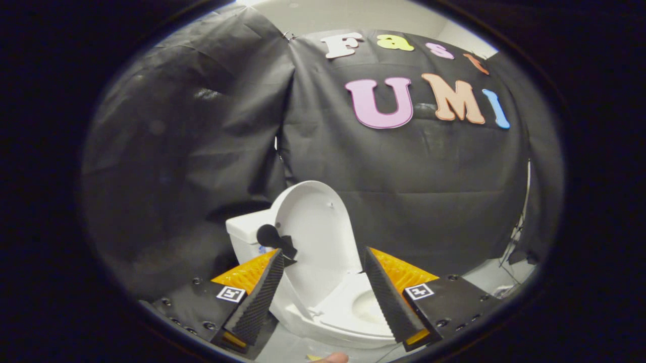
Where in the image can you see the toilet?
[333, 312]

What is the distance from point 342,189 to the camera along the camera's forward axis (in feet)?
2.335

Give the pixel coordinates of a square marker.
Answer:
(231, 294)

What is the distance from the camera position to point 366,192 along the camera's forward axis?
681mm

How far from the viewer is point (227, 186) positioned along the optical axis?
43.3 cm

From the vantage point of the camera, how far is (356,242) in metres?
0.714

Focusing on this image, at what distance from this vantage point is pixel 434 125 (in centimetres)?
54.7

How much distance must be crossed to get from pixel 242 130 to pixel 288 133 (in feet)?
0.900

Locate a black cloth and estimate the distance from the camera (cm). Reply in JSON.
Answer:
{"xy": [202, 151], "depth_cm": 37.4}

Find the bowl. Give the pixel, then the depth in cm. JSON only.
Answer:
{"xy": [368, 306], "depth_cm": 37.1}

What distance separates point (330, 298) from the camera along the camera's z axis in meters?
0.384

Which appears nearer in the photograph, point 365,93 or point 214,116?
point 214,116

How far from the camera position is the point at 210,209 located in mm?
384

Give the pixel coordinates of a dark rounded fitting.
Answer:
(272, 237)

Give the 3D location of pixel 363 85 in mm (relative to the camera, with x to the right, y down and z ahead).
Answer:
(168, -550, 617)

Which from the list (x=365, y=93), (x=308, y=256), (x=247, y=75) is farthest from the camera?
(x=365, y=93)

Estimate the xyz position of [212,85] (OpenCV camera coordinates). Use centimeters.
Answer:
(-40.4, -41.5, 36.0)

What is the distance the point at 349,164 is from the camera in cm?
69.1

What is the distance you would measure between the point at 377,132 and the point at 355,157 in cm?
15.6

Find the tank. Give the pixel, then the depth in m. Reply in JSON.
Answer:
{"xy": [247, 233], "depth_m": 0.283}

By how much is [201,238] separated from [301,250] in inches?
11.36

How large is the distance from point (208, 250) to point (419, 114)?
94.7 cm

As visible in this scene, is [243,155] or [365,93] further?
[365,93]
